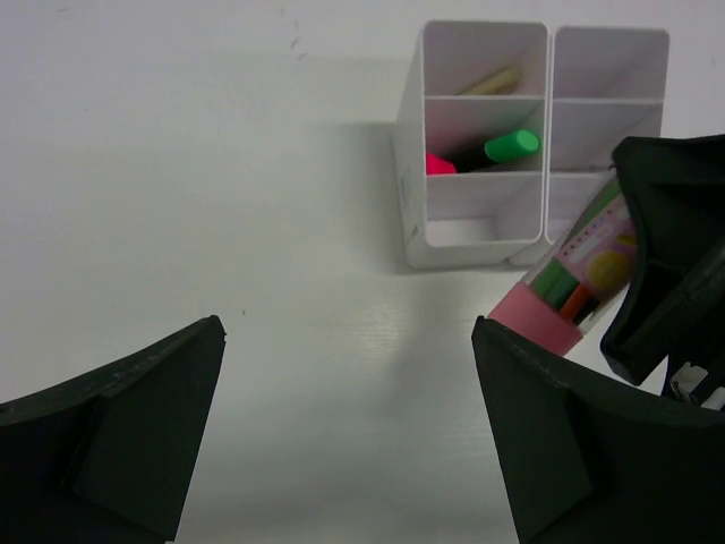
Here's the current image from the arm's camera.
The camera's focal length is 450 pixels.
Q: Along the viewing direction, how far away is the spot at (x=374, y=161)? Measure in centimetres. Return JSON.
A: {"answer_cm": 41.9}
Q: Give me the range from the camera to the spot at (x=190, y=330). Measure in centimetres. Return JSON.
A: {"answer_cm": 13.0}
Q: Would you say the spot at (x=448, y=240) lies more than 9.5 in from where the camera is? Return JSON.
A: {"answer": true}
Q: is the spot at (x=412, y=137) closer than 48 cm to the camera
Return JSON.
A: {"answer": true}
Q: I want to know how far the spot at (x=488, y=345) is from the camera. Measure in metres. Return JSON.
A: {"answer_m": 0.131}
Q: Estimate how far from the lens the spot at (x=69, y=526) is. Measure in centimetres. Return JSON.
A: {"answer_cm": 7.4}
